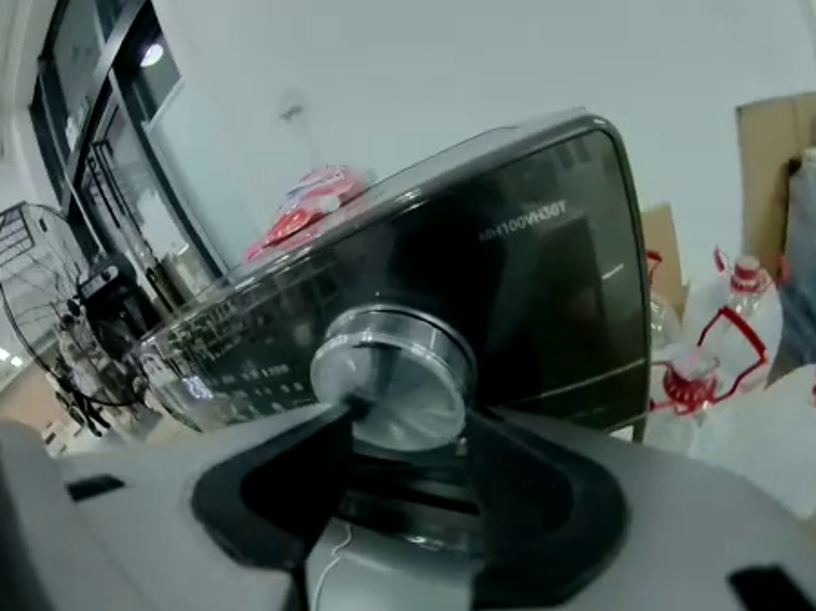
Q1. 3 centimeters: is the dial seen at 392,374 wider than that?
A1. Yes.

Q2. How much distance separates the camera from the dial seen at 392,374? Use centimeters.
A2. Around 8.9 centimeters.

